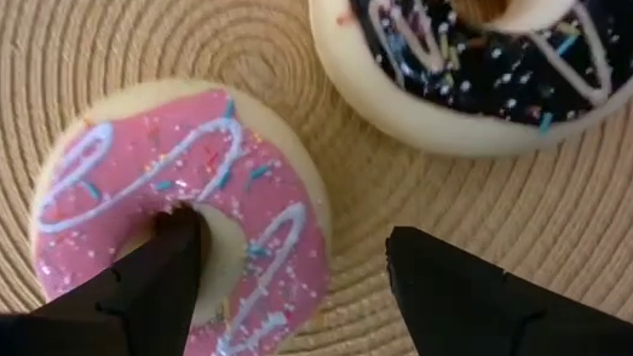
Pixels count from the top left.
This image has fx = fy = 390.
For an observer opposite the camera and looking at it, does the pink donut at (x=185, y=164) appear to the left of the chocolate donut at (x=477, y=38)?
no

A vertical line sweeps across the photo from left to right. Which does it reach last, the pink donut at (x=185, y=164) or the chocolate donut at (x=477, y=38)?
the chocolate donut

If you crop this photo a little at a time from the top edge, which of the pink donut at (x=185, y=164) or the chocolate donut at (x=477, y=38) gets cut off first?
the chocolate donut

